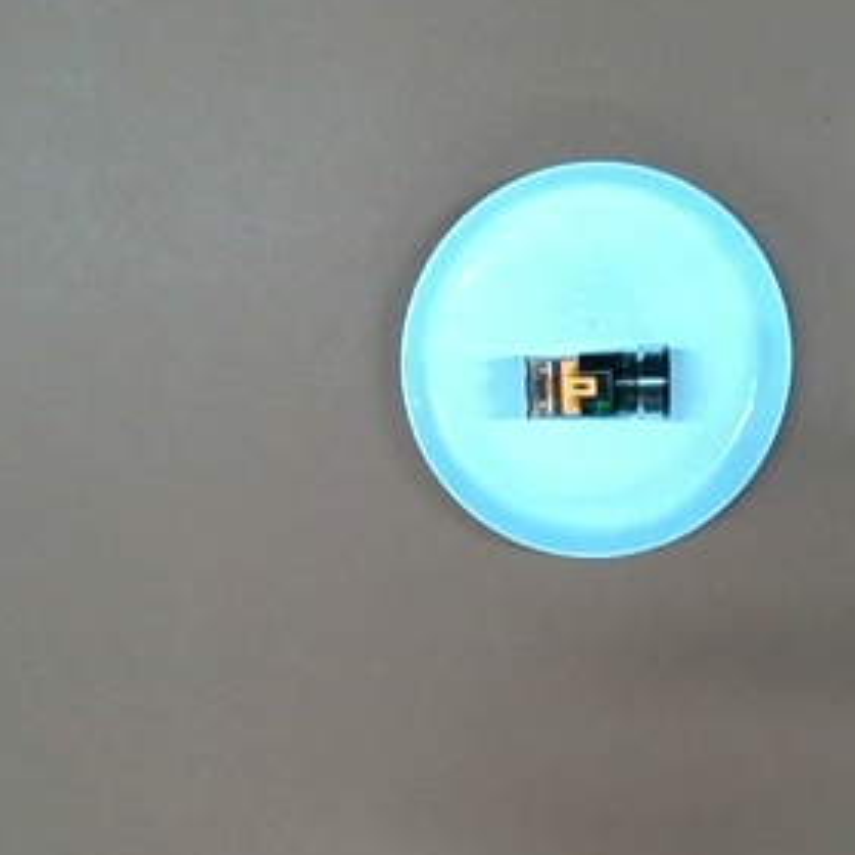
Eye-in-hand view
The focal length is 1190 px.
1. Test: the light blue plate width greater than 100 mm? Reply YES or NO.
YES
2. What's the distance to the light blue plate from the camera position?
564 mm
